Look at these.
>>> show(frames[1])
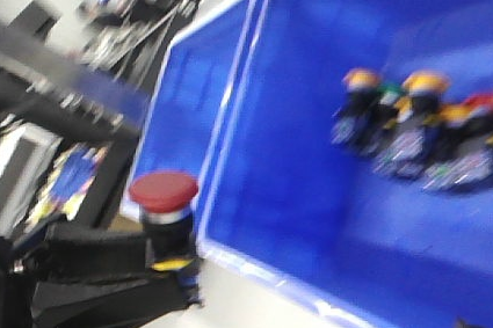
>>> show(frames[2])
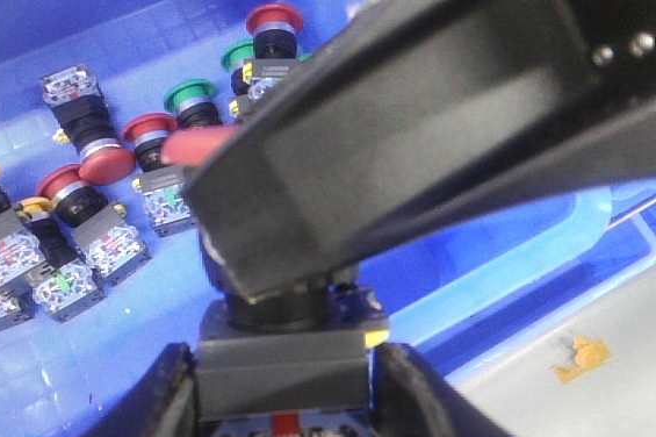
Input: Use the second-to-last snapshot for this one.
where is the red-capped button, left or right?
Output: left
